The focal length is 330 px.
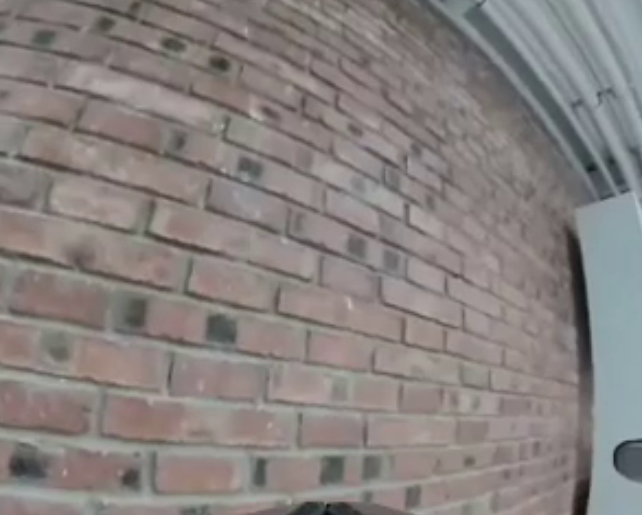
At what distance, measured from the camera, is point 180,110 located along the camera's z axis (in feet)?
1.458

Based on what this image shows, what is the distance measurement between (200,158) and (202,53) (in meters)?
0.202

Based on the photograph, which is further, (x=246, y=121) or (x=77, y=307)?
(x=246, y=121)

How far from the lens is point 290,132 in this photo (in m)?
0.539

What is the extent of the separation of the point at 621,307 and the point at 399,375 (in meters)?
1.032

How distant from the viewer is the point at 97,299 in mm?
318

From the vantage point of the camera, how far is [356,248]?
1.771ft

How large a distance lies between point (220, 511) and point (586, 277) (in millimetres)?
1406

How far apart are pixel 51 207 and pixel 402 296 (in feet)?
1.711

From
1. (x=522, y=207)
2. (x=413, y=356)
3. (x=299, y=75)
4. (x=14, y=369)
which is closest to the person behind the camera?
(x=14, y=369)

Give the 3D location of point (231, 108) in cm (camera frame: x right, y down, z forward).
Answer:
(-13.1, -22.7, 49.1)

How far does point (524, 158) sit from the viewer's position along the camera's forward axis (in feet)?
3.801

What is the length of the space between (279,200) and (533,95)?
5.320 ft

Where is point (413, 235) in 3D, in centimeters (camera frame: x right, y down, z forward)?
(17.3, -4.5, 63.2)

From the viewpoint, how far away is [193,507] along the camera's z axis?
0.946 ft

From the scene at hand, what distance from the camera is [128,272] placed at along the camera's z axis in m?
0.344

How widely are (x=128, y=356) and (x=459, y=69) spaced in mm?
1222

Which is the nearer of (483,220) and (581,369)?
(483,220)

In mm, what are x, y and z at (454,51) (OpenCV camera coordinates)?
(450, -730, 1080)

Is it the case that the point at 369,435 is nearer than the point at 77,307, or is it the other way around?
the point at 77,307

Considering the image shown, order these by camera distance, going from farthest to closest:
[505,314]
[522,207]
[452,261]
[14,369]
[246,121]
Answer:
[522,207], [505,314], [452,261], [246,121], [14,369]

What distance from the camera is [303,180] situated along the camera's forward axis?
523 millimetres

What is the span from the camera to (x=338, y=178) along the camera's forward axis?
22.28 inches
